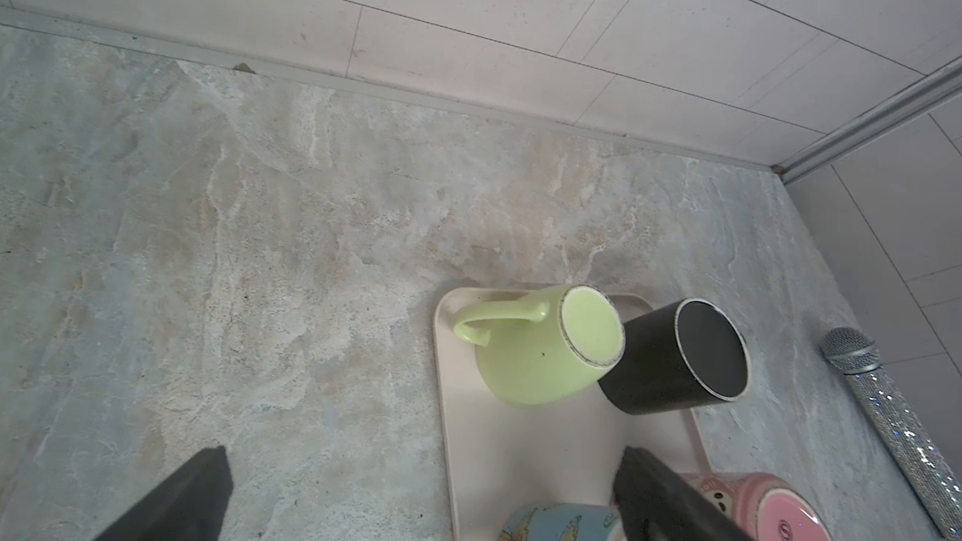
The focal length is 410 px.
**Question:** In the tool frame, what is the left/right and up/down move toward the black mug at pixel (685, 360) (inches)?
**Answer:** Go 8.1 inches right and 6.0 inches down.

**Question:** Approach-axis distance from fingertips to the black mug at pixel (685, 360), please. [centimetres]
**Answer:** Looks like 18.8 centimetres.

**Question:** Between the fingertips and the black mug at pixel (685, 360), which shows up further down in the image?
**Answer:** In the image, the fingertips appear further down.

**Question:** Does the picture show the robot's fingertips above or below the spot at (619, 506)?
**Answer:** The robot's fingertips appear above the spot at (619, 506) in the picture.

